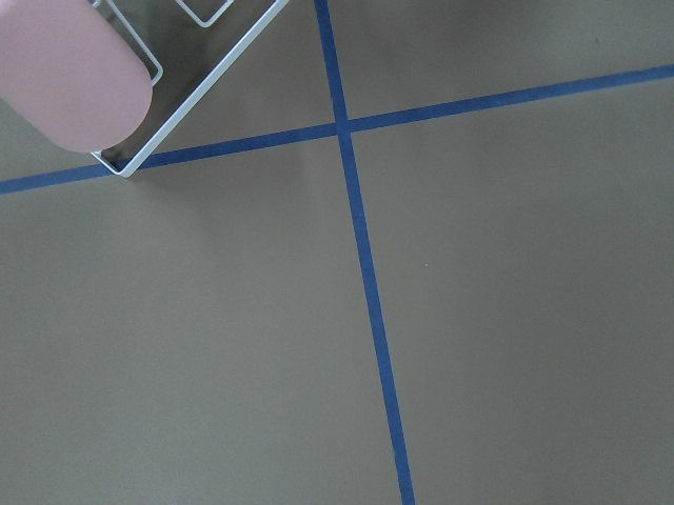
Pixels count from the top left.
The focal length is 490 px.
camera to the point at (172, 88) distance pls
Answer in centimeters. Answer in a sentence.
From where the picture was taken, the point at (172, 88) is about 37.3 cm away.
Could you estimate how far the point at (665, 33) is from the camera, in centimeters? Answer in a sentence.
Seen from the camera, the point at (665, 33) lies at a depth of 37.5 cm.
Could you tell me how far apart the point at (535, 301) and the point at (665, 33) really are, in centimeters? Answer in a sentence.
Measured in 3D, the distance from the point at (535, 301) to the point at (665, 33) is 23.1 cm.
